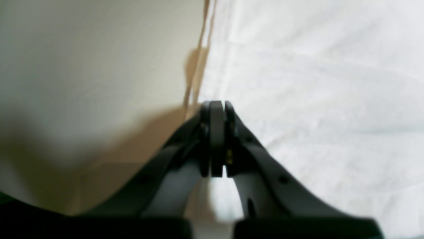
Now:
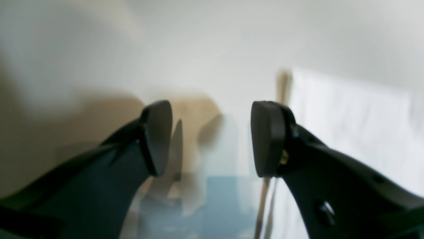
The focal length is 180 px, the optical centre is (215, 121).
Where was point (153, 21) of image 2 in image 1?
out of view
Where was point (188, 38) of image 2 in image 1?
out of view
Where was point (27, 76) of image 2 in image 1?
out of view
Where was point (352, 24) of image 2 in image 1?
out of view
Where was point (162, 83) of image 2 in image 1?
out of view
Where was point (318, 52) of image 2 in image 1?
out of view
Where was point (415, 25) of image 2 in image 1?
out of view
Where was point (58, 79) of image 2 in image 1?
out of view
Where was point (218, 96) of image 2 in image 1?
out of view
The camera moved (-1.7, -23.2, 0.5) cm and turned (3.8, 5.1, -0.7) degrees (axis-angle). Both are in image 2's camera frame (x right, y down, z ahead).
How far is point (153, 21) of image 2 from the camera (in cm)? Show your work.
Match in image 1: out of view, so can't triangulate
Depth ~ 15.1 cm
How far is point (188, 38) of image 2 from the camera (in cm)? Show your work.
Match in image 1: out of view, so can't triangulate
Depth ~ 15.1 cm
